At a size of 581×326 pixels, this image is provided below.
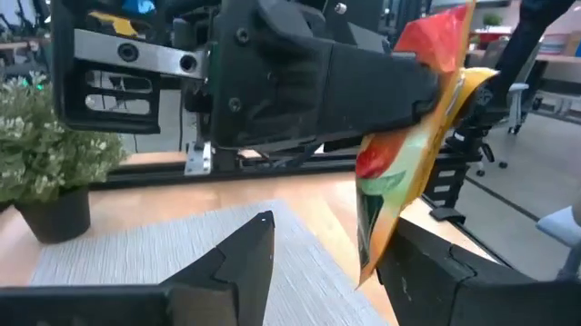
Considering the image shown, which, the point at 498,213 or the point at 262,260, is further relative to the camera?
the point at 498,213

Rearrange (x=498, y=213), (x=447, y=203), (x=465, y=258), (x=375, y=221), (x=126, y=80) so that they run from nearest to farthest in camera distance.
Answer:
1. (x=465, y=258)
2. (x=375, y=221)
3. (x=126, y=80)
4. (x=447, y=203)
5. (x=498, y=213)

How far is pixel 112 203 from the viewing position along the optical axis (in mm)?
507

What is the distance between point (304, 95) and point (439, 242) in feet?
0.190

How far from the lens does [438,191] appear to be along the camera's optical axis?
73.5 centimetres

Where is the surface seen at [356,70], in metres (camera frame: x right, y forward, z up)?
(0.019, 0.086, 0.027)

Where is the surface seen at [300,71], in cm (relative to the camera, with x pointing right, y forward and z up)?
(0.3, 9.6, 3.0)

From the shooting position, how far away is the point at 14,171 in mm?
316

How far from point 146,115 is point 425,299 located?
0.389 ft

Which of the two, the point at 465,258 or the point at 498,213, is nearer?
the point at 465,258

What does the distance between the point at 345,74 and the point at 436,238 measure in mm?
53

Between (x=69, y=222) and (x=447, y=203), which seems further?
(x=447, y=203)

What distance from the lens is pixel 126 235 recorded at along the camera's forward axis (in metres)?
0.431

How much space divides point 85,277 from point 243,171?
1.047 ft

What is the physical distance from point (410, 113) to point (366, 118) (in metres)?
0.012

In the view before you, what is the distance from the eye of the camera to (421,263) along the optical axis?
71 millimetres

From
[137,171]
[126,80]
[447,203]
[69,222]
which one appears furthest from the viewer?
[447,203]

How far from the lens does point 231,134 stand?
10.9 centimetres

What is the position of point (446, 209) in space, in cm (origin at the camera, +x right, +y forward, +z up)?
(27.6, 51.3, -8.2)

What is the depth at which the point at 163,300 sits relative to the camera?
36mm

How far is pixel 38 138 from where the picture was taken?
336mm

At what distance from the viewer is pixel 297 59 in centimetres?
9.6

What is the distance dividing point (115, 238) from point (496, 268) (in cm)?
47.6
